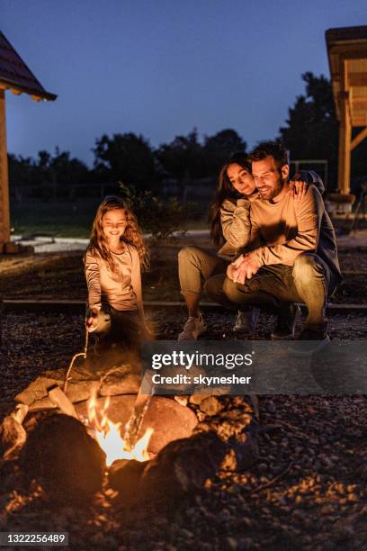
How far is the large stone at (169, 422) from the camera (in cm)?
268.2
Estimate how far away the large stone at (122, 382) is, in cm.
286.9
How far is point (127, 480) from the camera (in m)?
2.31
